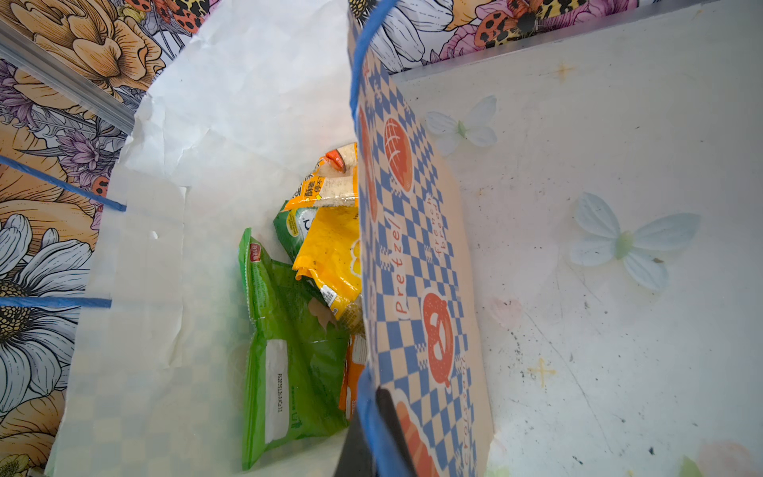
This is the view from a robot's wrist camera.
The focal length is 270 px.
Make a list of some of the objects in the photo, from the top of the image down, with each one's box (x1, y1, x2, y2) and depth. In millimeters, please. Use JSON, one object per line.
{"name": "checkered paper bag", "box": [48, 0, 492, 476], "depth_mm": 236}
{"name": "orange snack packet", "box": [282, 143, 358, 211], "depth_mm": 230}
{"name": "yellow snack packet", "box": [292, 206, 363, 334], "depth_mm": 220}
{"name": "green snack packet", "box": [273, 207, 317, 262], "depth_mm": 311}
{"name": "green snack packet", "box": [239, 229, 349, 470], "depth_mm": 233}
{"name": "orange snack packet", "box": [339, 335, 367, 420], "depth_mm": 262}

